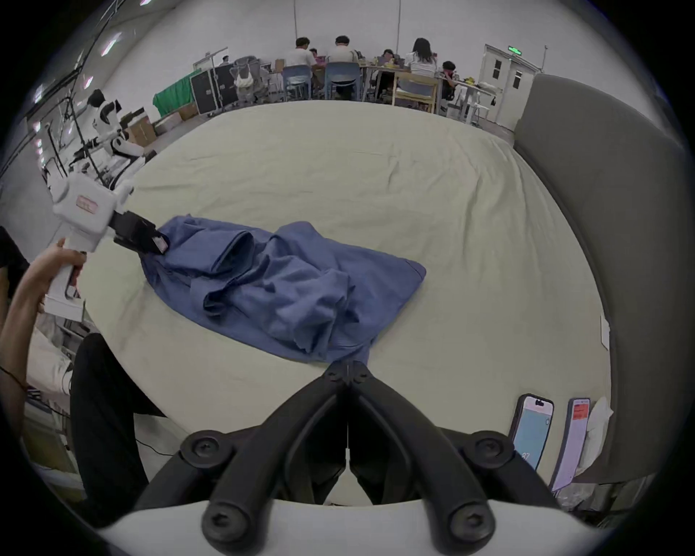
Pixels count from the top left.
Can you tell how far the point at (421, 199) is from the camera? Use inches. 14.8 in
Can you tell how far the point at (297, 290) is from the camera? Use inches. 9.2 in
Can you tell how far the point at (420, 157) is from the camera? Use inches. 19.1 in
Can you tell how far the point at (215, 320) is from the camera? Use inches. 9.2 in
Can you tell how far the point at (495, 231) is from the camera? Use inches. 13.2 in
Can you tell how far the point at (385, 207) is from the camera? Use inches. 14.1 in
